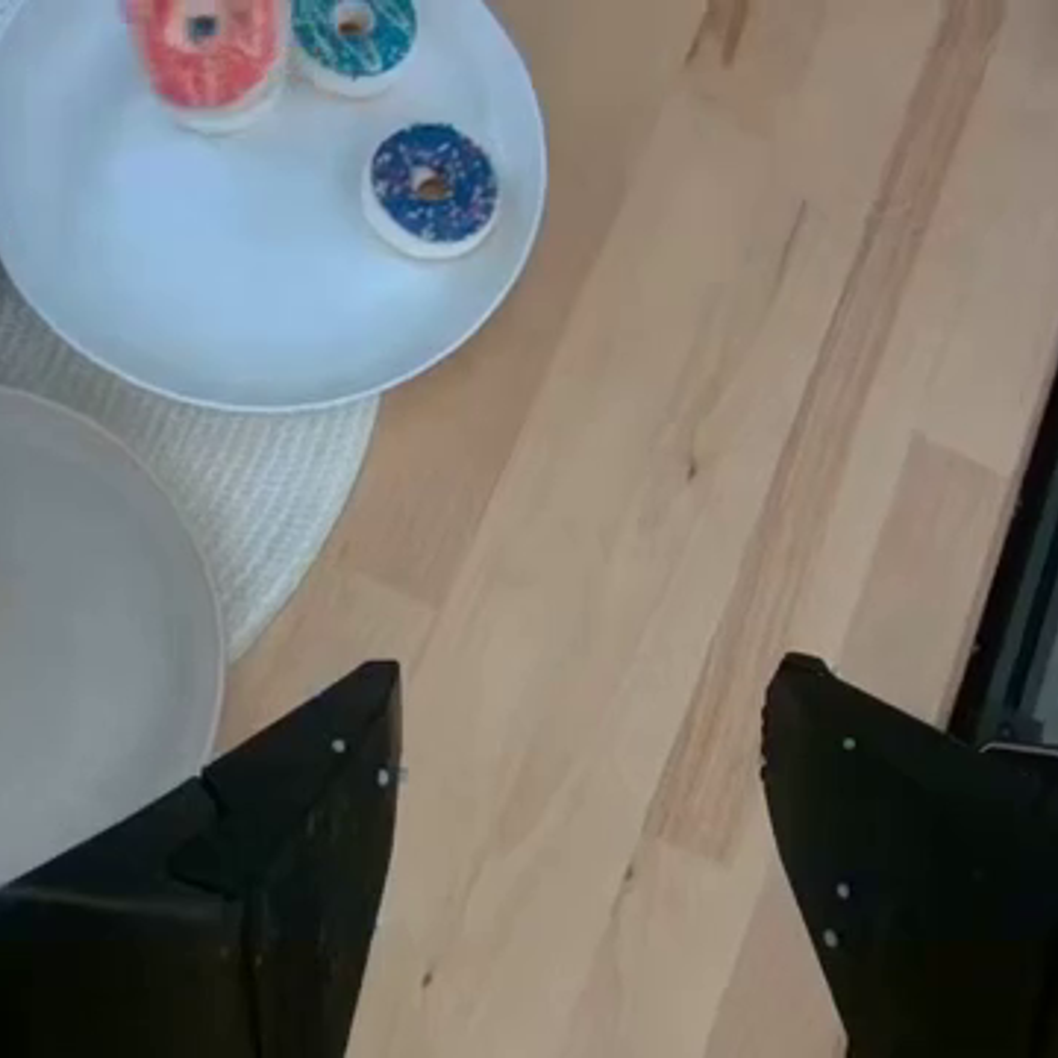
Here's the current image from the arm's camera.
**Question:** If a curtain were drawn across the photo starting from the left edge, would the pink donut near (210, 42) be hidden before the centre is?
A) yes B) no
**Answer:** A

**Question:** If the mini blue donut near (433, 189) and the pink donut near (210, 42) were both pushed rightward across the camera's view, which of the pink donut near (210, 42) or the mini blue donut near (433, 189) would be in the lead?
A) the pink donut B) the mini blue donut
**Answer:** B

**Question:** Would pulling the grey plate near (39, 730) to the left bring it closer to the centre of the photo?
A) yes B) no
**Answer:** B

**Question:** Relative to the grey plate near (39, 730), is steering to the right a move away from or toward it?
A) toward B) away from
**Answer:** B

